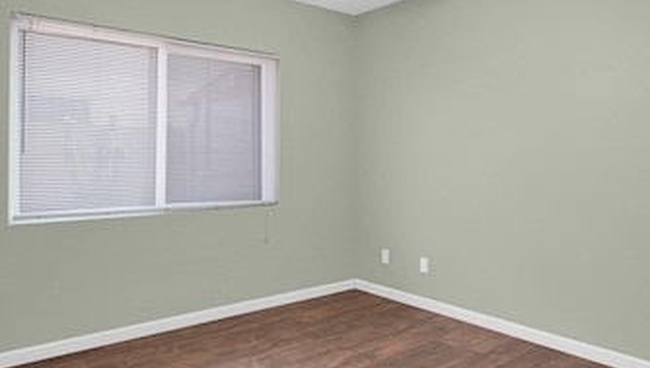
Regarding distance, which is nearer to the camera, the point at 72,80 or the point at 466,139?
the point at 72,80

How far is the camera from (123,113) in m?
3.16

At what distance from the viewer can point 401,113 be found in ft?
13.1

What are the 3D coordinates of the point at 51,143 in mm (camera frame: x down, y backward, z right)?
(-254, -2901, -1647)

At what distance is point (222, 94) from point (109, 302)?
163cm

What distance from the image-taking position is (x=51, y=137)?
2900 mm

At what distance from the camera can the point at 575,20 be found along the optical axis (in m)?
2.93

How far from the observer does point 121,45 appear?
3122 millimetres

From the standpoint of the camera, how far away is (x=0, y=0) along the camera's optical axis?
2.59 meters

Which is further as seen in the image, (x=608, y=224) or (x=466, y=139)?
(x=466, y=139)

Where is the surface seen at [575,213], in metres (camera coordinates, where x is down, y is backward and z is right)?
(0.16, -3.02, 1.49)

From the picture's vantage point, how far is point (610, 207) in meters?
2.88

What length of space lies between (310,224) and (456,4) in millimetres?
2032

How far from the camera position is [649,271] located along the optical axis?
275 centimetres

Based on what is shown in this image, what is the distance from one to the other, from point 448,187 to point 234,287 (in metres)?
1.73

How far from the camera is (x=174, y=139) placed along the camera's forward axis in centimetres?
343

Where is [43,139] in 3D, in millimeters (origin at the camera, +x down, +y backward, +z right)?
(-275, -2871, -1678)

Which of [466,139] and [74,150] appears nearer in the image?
[74,150]

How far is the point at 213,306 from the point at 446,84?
233 cm

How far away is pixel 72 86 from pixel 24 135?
0.40 metres

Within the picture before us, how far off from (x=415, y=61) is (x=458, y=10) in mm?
499
